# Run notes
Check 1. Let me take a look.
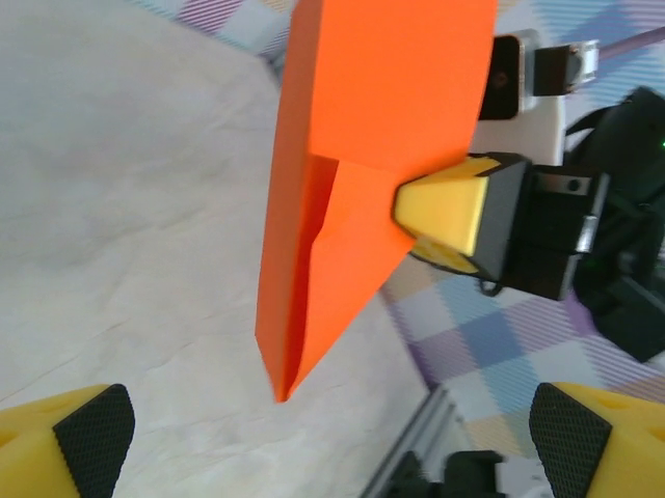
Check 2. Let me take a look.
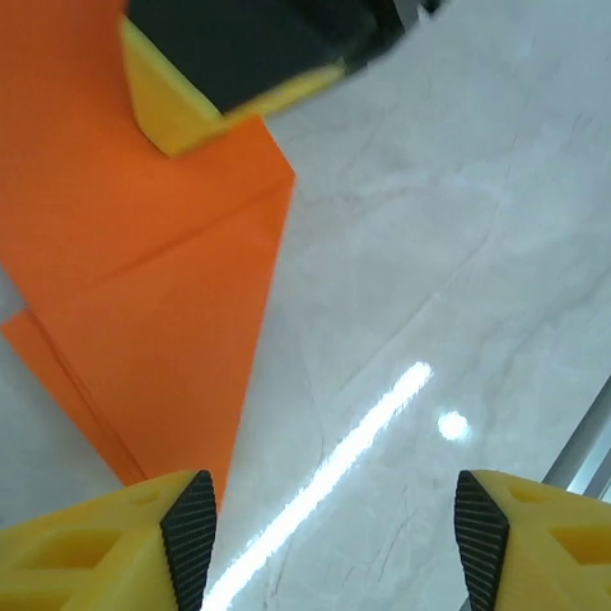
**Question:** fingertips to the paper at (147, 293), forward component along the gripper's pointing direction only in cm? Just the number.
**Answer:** 7.3

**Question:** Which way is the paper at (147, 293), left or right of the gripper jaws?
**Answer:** left

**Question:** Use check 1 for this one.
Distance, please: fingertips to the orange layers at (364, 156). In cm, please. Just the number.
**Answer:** 9.4

